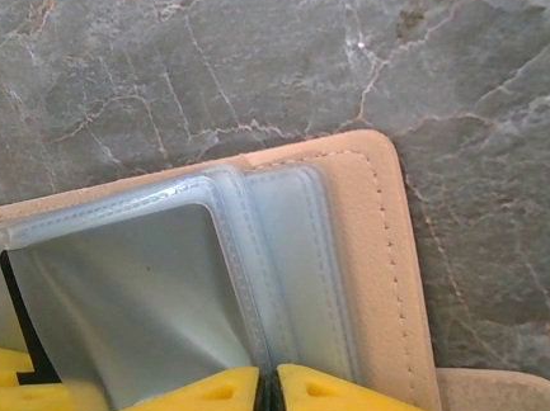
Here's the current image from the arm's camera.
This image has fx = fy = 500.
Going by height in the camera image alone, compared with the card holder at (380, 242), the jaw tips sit lower.
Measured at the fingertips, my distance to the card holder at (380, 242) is 3.6 cm.
